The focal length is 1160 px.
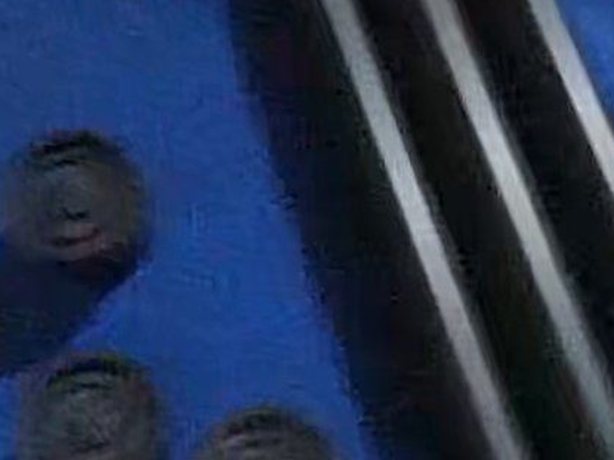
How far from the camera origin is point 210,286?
1.034 ft

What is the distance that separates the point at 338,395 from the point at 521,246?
0.062 meters

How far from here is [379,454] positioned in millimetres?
299

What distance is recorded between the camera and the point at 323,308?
0.312 m

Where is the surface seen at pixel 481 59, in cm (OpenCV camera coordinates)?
(4.9, -4.7, 32.2)

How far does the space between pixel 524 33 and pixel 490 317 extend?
0.083 metres

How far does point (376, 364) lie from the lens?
0.303 metres

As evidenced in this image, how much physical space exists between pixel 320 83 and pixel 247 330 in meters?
0.071

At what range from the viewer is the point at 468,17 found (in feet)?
1.071

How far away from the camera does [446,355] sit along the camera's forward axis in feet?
0.976

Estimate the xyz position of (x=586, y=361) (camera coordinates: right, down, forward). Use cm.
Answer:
(7.2, 3.4, 29.3)

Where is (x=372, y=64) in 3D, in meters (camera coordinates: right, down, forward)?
(0.018, -0.046, 0.322)

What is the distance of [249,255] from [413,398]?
0.197 feet

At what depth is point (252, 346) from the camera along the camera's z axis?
1.011ft

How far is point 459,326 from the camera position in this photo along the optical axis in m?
0.299

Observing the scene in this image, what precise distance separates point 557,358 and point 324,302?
64mm

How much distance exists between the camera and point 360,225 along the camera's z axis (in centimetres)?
31.4

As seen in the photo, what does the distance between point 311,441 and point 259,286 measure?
1.83 inches
